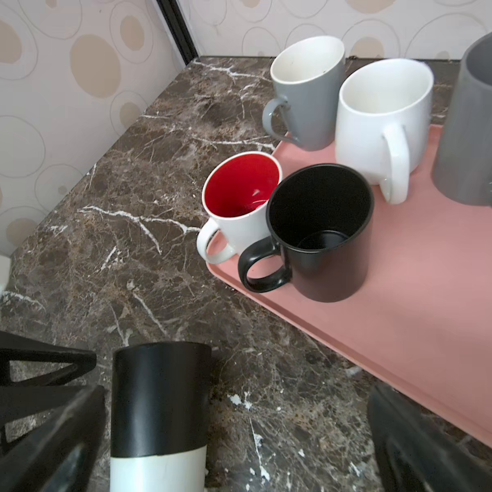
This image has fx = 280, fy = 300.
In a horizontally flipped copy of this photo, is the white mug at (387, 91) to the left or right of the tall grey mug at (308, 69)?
left

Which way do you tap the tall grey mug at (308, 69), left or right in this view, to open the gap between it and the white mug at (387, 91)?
left

